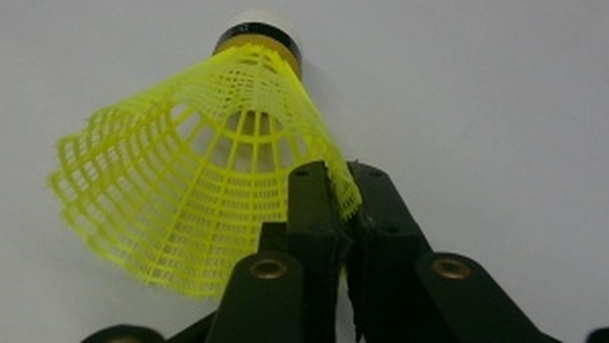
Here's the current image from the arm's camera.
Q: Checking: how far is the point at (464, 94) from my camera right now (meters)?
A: around 0.153 metres
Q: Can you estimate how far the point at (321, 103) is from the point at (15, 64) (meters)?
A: around 0.099 metres
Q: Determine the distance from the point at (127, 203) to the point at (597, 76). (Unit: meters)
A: around 0.167 metres
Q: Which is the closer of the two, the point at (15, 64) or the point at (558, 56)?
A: the point at (15, 64)
